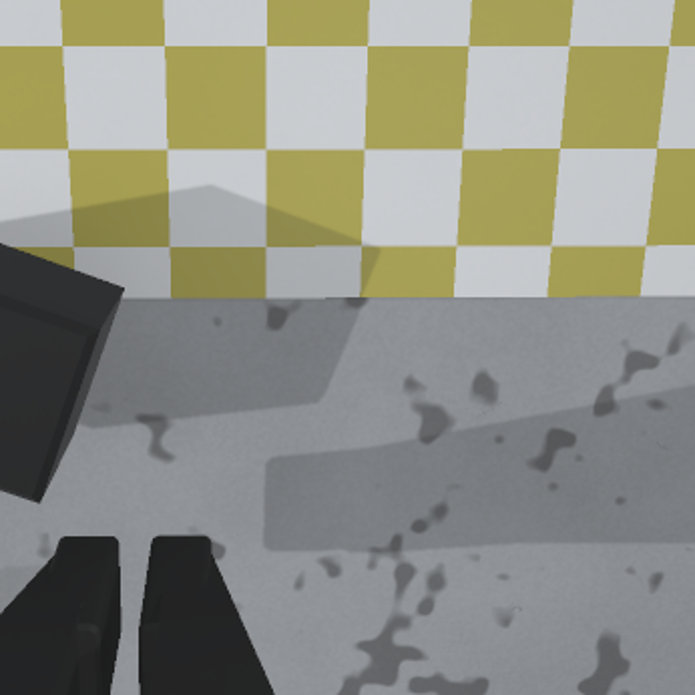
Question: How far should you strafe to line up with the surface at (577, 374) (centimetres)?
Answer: 6.2 to the right

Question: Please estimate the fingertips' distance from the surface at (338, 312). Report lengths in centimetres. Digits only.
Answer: 4.5

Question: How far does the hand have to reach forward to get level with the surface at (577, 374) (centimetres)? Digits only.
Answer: 1.5

